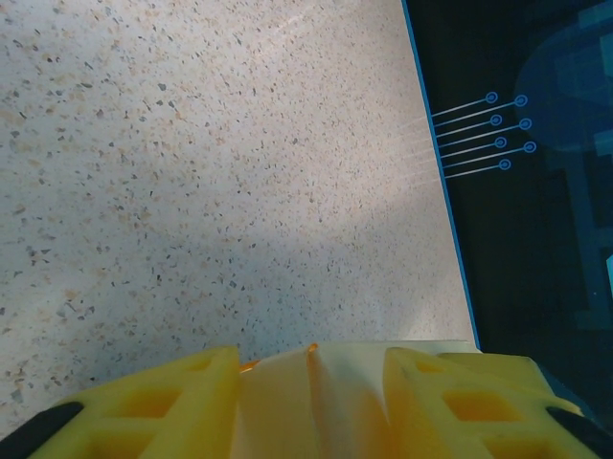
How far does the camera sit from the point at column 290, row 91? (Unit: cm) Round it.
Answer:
28cm
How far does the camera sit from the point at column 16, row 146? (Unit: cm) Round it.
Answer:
13cm
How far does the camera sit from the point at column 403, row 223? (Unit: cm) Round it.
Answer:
43cm
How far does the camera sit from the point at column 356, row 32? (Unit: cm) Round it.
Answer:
40cm
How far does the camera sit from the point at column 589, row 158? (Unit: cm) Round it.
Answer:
55cm
